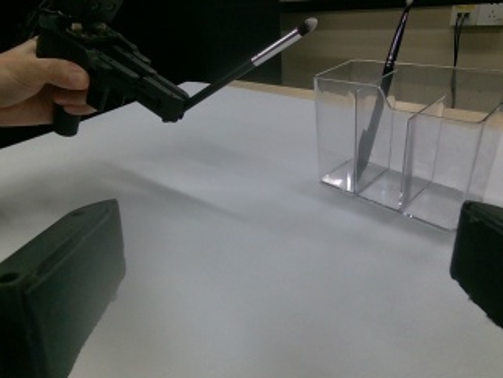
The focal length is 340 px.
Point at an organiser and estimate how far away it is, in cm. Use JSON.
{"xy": [436, 164], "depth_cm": 23.1}
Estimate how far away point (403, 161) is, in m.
0.248
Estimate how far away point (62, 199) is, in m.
0.366
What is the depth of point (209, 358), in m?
0.191
